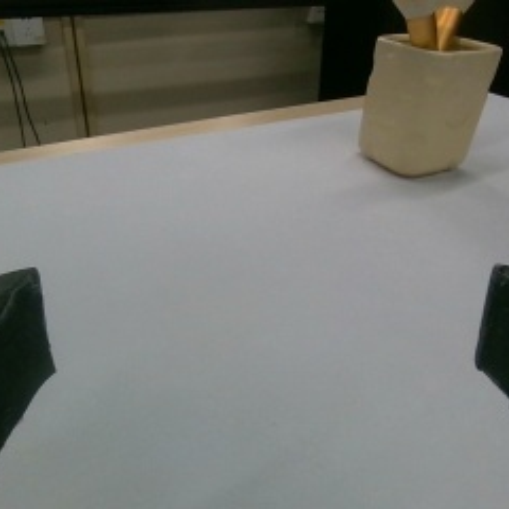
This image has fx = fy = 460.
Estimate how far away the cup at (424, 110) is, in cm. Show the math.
True size ≈ 10.3 cm
Endpoints: (411, 175), (438, 50)
Size in the image = √((438 − 411)² + (175 − 50)²) = 128 px
Distance = focal length × true size ÷ size in the image = 460 × 10.3 ÷ 128 = 37.0 cm
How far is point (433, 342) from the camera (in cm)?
24.9
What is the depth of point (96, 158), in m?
0.44
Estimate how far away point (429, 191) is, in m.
0.40
